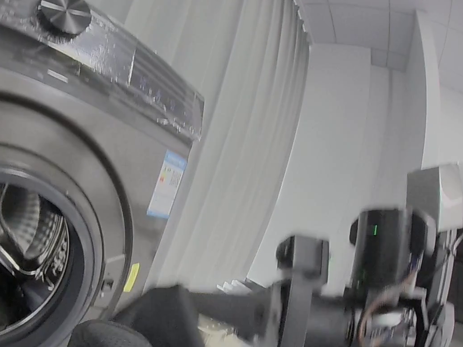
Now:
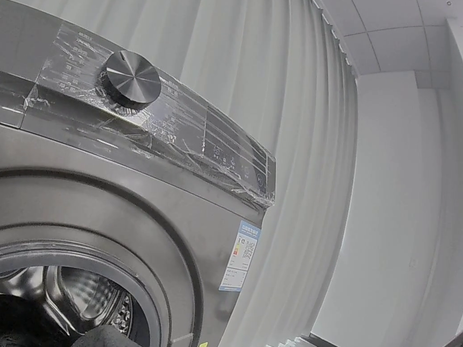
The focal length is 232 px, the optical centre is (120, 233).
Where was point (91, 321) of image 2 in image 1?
[34, 260]
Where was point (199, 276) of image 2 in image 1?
[127, 200]
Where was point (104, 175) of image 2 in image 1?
[36, 97]
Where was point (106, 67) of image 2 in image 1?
[41, 1]
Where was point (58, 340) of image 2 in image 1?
[3, 279]
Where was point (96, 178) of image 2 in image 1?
[28, 99]
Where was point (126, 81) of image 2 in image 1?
[59, 14]
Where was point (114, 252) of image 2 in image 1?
[46, 170]
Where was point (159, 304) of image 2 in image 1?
[91, 224]
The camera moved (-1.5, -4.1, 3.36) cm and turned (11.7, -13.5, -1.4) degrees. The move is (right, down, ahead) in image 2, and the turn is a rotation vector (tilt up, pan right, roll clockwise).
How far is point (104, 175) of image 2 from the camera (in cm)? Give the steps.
In image 1: (36, 97)
Lens distortion: too large to triangulate
Estimated depth: about 22.4 cm
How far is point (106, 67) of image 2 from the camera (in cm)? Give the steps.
In image 1: (41, 1)
Lens distortion: too large to triangulate
Estimated depth: about 18.9 cm
